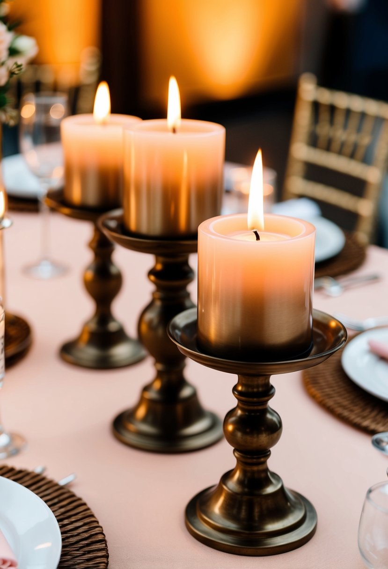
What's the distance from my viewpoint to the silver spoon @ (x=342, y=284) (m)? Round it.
1.2m from the camera.

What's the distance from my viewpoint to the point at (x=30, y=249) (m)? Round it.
1.3m from the camera.

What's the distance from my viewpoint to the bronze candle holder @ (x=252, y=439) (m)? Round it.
0.8m from the camera.

